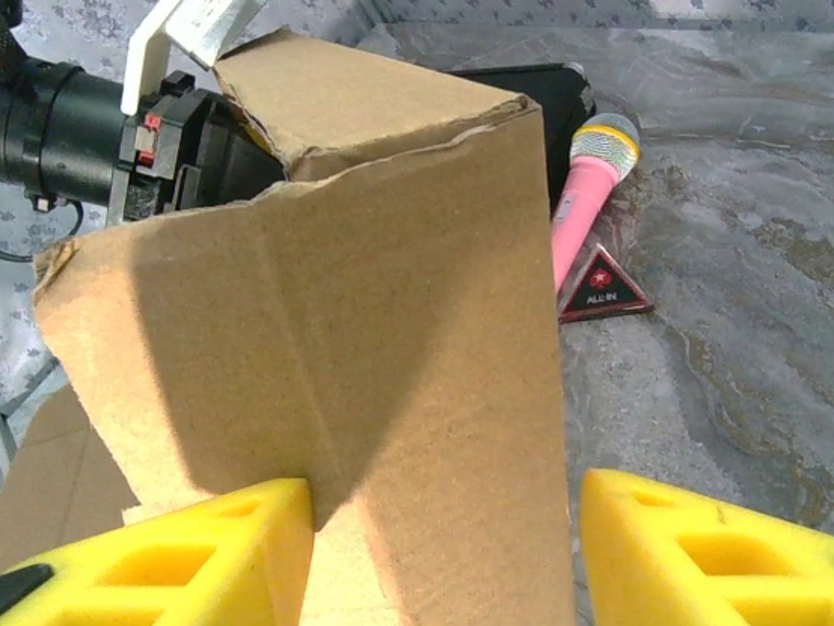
> To spot the microphone near the end of an edge-to-edge sweep of the photo, should the sweep begin at the right or left edge?
left
> As the camera sees it, are both 'the gripper isn't right of the microphone' and 'the microphone isn't left of the gripper' true?
yes
